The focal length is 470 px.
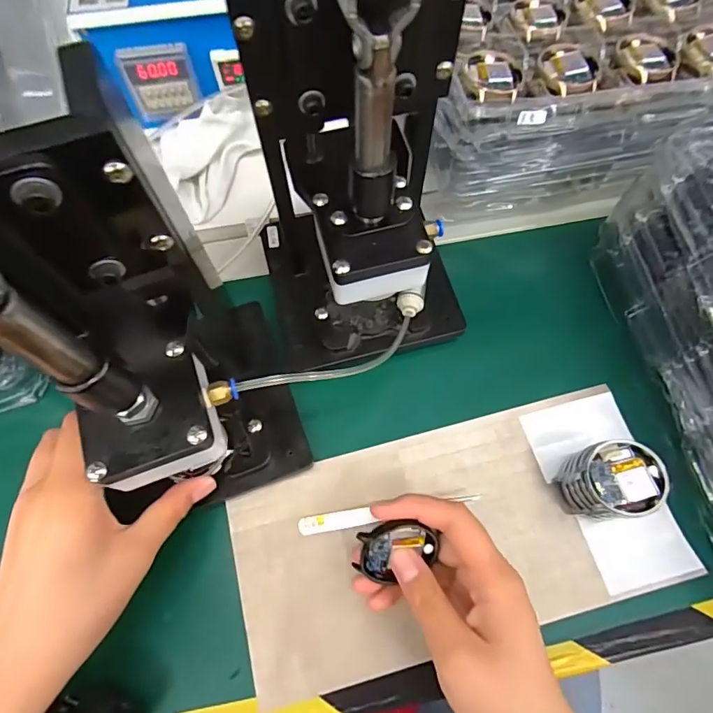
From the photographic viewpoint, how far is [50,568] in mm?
219

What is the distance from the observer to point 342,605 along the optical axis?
300mm

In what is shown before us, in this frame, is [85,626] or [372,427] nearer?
[85,626]

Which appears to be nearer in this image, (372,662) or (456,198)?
(372,662)

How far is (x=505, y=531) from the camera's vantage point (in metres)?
0.303

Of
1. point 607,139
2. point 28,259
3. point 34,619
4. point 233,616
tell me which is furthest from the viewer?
point 607,139

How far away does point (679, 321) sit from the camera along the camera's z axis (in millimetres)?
301

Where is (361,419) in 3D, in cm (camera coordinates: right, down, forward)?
(0.4, 5.1, 38.6)

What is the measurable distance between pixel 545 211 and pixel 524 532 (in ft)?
0.847

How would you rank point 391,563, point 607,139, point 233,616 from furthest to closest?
point 607,139, point 233,616, point 391,563

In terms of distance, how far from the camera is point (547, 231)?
0.403 m

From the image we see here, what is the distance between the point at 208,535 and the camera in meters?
0.308

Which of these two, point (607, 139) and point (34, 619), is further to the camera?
point (607, 139)

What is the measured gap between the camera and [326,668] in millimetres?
282

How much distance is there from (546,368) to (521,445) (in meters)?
0.114

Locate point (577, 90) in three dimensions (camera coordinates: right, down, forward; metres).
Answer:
(0.154, -0.185, 0.330)

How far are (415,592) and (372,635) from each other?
0.078 m

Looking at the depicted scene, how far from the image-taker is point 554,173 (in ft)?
1.165

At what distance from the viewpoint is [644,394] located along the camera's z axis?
1.135 ft

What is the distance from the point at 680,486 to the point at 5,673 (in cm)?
39.2

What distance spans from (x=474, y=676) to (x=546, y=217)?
0.337 meters

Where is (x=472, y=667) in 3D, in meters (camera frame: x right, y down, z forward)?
(0.053, 0.143, 0.217)

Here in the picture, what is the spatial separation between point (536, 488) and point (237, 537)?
19.9 centimetres
